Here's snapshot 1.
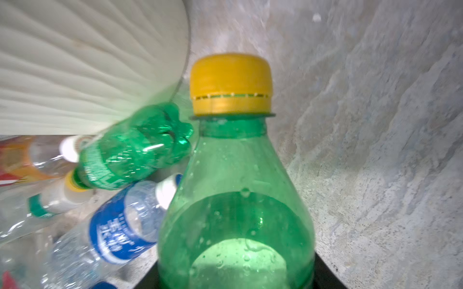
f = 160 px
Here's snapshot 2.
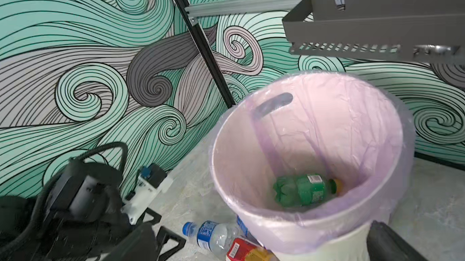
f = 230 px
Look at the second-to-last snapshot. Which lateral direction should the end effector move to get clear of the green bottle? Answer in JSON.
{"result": "right"}
